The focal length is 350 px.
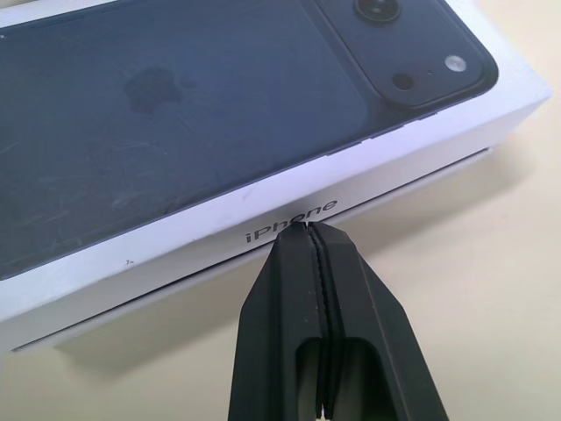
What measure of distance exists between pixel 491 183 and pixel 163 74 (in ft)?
0.424

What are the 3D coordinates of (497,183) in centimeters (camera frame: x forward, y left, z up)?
(13.9, -9.0, 1.1)

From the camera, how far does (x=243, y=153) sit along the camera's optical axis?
0.091m

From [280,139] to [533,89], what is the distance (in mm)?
83

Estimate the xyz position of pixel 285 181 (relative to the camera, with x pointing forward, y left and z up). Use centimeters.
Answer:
(8.8, -0.2, 0.7)

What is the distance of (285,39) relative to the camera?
105 mm

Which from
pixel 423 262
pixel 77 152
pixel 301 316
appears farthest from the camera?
pixel 423 262

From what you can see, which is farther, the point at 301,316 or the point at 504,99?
the point at 504,99

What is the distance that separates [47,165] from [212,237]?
0.046 m

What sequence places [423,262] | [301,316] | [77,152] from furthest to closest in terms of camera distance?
[423,262]
[77,152]
[301,316]

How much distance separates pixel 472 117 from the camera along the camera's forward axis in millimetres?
102

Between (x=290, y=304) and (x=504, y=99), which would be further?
(x=504, y=99)

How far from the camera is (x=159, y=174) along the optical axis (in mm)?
87

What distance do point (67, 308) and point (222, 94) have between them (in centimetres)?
6.8

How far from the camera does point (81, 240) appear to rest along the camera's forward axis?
0.081 m

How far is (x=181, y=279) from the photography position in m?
0.112

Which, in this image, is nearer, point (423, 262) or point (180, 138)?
point (180, 138)

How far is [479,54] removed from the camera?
11.0 cm

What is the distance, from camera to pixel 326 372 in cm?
6.2

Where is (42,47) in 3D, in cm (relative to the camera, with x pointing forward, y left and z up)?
(10.1, 6.9, 4.8)

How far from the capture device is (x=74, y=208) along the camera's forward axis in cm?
8.3

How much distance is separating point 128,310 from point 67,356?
0.025 m
